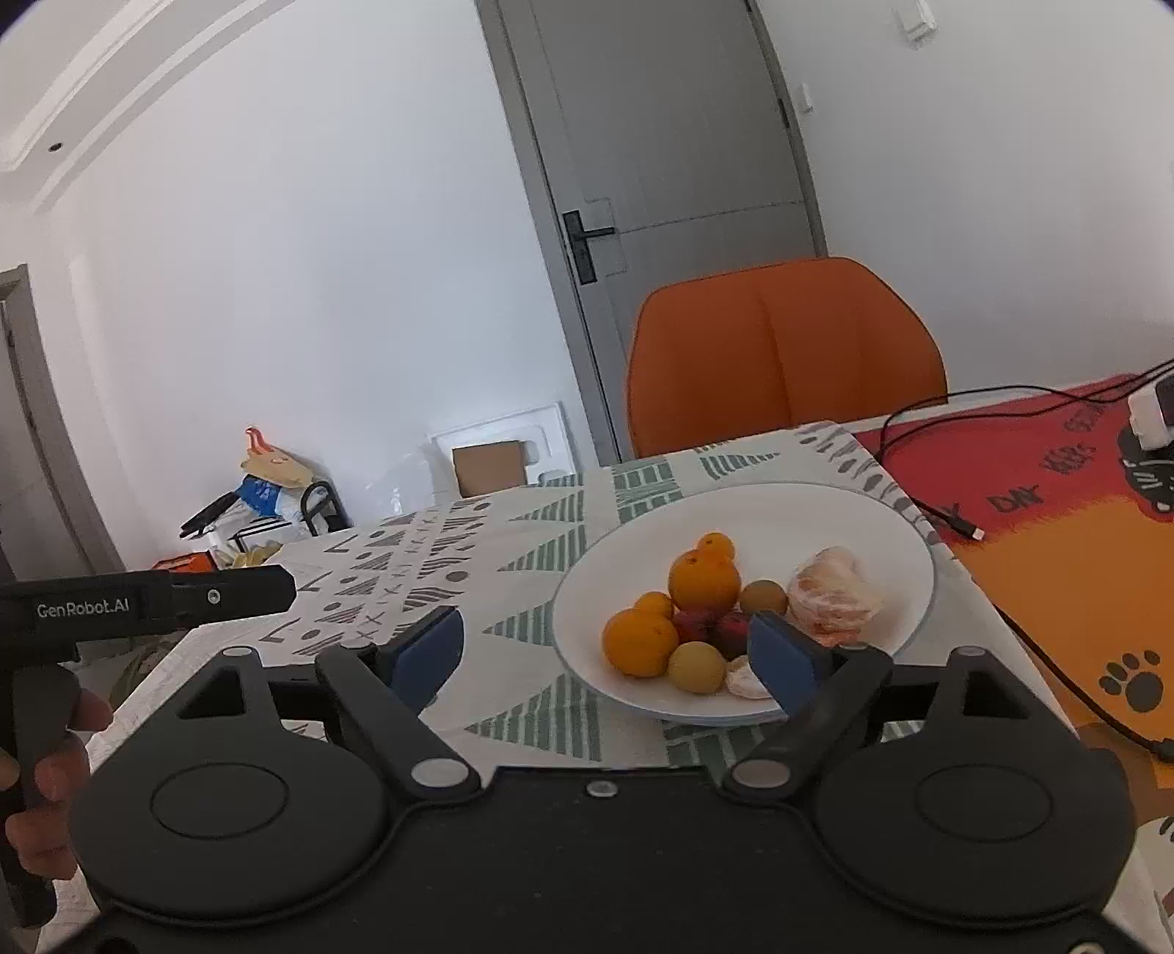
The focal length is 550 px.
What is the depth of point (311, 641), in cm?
37.9
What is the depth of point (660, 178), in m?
1.480
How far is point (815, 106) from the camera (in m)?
1.205
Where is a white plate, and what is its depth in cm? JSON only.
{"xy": [776, 525], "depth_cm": 34.0}
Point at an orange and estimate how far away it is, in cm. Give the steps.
Pixel: (642, 641)
Edge pixels: (602, 634), (673, 651)
Size in pixels = √((673 − 602)² + (651 − 634)²) = 73 px
Actual size ≈ 3.6 cm
Distance = focal length × actual size ÷ size in pixels = 550 × 3.6 ÷ 73 = 27.1 cm
